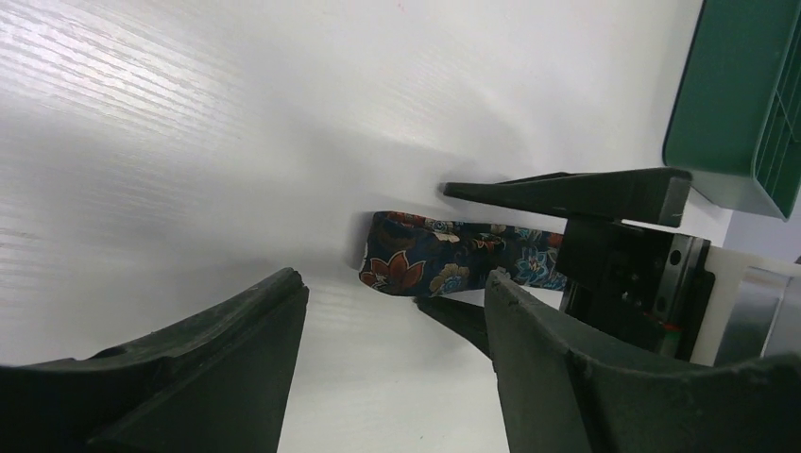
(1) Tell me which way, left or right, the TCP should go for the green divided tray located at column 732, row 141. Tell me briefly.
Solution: Should be right.
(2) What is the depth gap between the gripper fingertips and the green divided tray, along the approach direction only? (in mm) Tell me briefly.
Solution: Roughly 243 millimetres.
